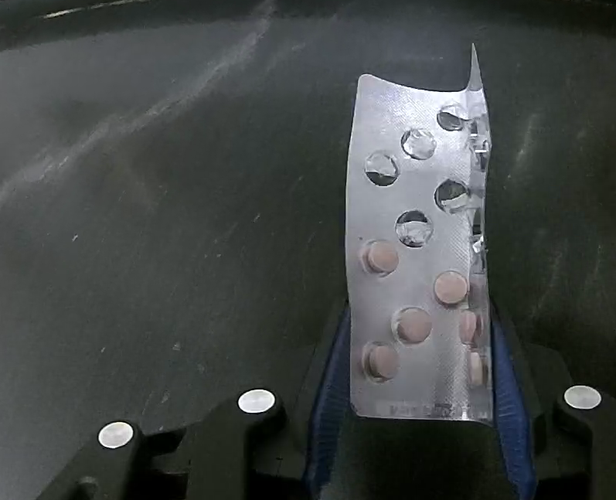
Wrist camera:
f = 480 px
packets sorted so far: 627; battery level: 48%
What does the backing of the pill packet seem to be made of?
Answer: It seems to be made of silvery foil.
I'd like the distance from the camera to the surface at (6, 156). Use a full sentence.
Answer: From where the picture was taken, the surface at (6, 156) is about 0.330 metres away.
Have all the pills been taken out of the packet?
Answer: No, some are left.
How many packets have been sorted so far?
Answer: So far, 627 packets have been sorted.
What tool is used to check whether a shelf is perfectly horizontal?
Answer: A spirit level
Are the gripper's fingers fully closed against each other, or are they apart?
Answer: They are apart, with the pill packet between them.
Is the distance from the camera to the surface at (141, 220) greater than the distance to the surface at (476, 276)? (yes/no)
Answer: yes
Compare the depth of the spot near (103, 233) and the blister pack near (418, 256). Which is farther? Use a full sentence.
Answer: Of the pair the spot near (103, 233) and the blister pack near (418, 256), the one farther out is the spot near (103, 233).
